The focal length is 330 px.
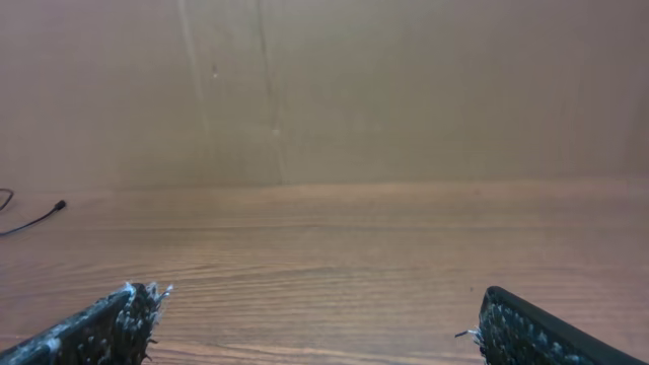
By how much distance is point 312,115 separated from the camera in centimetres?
60.7

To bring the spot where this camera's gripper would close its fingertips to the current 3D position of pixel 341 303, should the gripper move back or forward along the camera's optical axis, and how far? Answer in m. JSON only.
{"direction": "forward", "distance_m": 0.262}

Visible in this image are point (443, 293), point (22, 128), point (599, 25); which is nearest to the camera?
point (443, 293)

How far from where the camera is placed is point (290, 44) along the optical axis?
1.850ft

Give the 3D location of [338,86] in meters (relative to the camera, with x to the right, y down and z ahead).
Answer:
(0.029, -0.167, 0.582)

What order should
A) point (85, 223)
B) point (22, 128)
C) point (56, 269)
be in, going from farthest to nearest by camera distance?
point (22, 128)
point (85, 223)
point (56, 269)

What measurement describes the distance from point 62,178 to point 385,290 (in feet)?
2.488

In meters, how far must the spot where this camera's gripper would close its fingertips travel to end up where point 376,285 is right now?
0.303

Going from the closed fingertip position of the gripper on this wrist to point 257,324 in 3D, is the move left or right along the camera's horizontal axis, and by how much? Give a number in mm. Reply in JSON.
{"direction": "left", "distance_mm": 67}

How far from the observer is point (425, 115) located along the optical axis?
1.913ft

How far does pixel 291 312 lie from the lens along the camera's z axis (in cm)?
35.1

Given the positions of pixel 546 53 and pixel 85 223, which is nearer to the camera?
pixel 546 53

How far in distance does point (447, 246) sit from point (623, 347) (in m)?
0.185

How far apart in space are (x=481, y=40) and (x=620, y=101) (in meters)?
0.255

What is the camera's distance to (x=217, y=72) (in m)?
0.598

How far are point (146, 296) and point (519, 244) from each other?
17.86 inches

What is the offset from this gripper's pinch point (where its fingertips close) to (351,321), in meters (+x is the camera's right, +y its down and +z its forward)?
(0.031, 0.109, 0.239)

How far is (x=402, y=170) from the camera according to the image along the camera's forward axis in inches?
24.74

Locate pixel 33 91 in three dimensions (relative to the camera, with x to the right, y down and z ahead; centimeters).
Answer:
(-57.8, -18.0, 65.5)

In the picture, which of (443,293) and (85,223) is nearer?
(443,293)

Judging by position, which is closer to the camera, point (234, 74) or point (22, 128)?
point (234, 74)

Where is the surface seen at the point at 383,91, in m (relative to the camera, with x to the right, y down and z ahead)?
(0.109, -0.157, 0.576)

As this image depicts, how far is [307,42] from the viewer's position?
1.834 feet

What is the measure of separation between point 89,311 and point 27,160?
2.911ft

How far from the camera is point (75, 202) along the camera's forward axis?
2.197 ft

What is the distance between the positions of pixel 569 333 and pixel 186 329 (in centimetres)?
35.9

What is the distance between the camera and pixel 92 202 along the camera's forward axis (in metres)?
0.662
